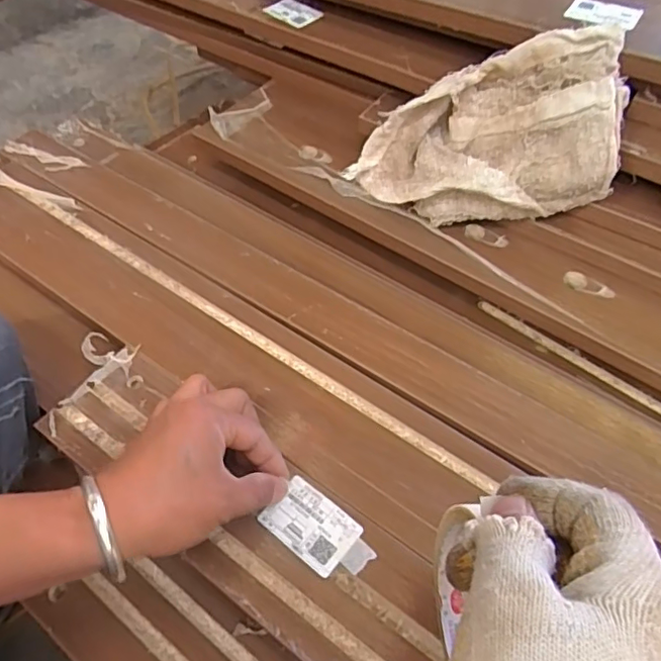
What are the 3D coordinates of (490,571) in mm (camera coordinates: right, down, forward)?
(57, 86, 202)

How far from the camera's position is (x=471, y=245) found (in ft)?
1.739

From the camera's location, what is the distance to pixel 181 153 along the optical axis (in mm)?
699

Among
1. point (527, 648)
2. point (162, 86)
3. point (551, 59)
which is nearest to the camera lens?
point (527, 648)

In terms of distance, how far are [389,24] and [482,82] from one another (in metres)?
0.146

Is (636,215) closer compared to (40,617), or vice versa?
(40,617)

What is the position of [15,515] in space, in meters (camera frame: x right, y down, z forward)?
(-0.161, 0.095, 0.289)

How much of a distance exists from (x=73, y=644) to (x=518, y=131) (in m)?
0.525

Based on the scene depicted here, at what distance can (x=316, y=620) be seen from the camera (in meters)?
0.345

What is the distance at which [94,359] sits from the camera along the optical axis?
1.476 feet

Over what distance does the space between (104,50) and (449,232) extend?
1.176 metres

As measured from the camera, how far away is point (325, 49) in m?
0.592

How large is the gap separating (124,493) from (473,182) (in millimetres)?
365

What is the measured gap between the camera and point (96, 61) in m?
1.317

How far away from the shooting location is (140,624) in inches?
15.22

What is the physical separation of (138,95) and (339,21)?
0.755m

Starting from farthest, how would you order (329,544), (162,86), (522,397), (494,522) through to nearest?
(162,86) > (522,397) > (329,544) > (494,522)

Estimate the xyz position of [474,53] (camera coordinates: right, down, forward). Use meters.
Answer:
(0.142, -0.274, 0.559)

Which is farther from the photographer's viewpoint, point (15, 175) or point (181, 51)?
point (181, 51)

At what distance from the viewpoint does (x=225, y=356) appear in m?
0.455

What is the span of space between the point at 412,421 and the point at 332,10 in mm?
471

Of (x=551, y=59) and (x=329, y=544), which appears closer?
(x=329, y=544)

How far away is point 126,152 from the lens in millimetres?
638
